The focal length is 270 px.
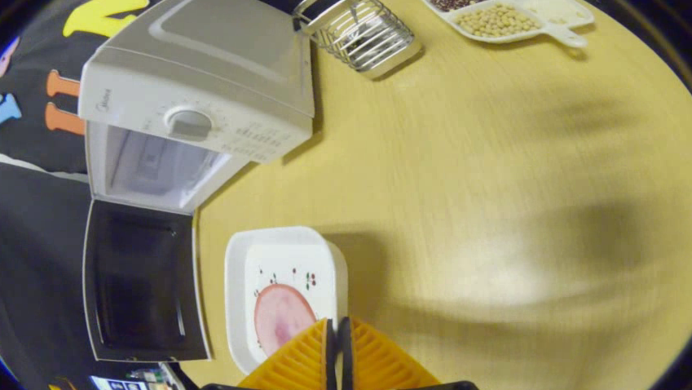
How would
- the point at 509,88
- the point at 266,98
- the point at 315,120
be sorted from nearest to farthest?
the point at 509,88 → the point at 266,98 → the point at 315,120

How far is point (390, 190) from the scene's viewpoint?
19.9 cm

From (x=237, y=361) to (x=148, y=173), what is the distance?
409mm

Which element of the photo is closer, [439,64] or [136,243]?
[439,64]

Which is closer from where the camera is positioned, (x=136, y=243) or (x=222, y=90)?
(x=222, y=90)

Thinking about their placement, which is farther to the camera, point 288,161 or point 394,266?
point 288,161

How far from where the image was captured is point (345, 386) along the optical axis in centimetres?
7.5

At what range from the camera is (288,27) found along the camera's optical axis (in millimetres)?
300

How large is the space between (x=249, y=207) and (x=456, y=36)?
0.342 meters

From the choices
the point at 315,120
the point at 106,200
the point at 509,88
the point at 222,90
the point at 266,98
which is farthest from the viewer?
the point at 106,200

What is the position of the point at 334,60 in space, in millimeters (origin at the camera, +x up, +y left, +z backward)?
(197, 11, -297)

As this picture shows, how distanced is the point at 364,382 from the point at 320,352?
32mm

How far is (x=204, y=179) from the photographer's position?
0.393 meters

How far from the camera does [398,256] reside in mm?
181

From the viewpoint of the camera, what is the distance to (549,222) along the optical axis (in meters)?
0.119

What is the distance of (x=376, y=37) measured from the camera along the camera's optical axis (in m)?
0.202

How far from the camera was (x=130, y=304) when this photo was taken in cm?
32.2

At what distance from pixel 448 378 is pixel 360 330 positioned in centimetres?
8.4

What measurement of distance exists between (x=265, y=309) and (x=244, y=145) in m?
0.185

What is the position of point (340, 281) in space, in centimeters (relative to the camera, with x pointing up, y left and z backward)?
(-5.6, 0.3, -14.3)

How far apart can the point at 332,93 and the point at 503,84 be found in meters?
0.184

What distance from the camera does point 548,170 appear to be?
4.94 inches

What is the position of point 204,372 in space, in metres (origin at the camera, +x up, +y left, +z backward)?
(-0.436, 0.306, -0.384)
